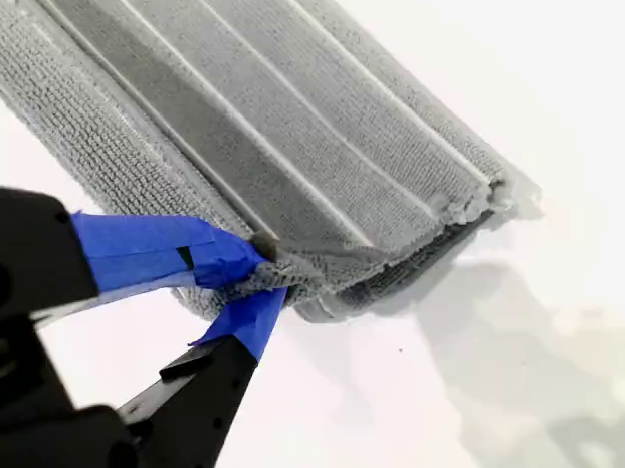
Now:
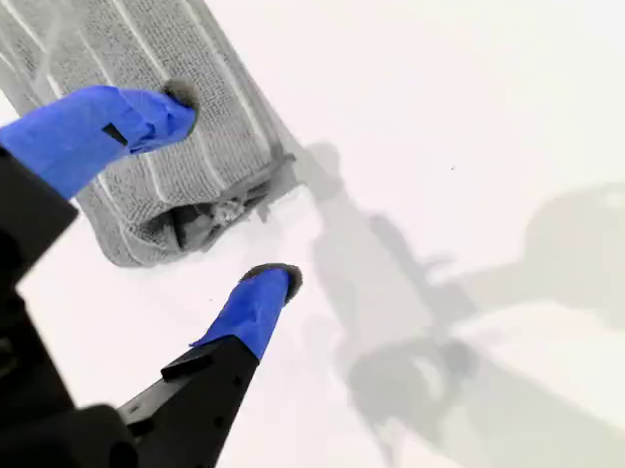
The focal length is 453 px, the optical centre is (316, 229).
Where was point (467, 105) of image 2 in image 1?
out of view
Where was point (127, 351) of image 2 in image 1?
[298, 401]
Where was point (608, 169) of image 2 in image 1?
out of view
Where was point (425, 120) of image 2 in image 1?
out of view
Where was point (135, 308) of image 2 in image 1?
[307, 350]
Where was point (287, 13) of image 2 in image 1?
out of view
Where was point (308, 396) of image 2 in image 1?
out of view
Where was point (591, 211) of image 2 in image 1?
out of view
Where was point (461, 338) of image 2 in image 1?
out of view
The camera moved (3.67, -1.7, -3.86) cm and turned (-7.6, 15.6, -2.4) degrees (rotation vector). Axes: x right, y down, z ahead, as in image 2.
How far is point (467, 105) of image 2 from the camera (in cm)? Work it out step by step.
Same point in image 1: out of view, so can't triangulate
Depth ~ 17.2 cm
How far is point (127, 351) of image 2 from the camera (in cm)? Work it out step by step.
Same point in image 1: (298, 401)
Lens distortion: small
With the camera's turn undone = (298, 401) rotated by (7.6, -15.6, 2.4) degrees = (167, 338)
Shift in x = 167 - 127 = 40 px
Pixels from centre = 167 - 316 = -149 px
Depth = (focal length * move right - pixels from centre * move ahead) / shift = (453 * 3.67 - (-149) * (-3.86)) / 40 = (1662.51 - 575.14) / 40 = 1087.37 / 40 = 27.2 cm
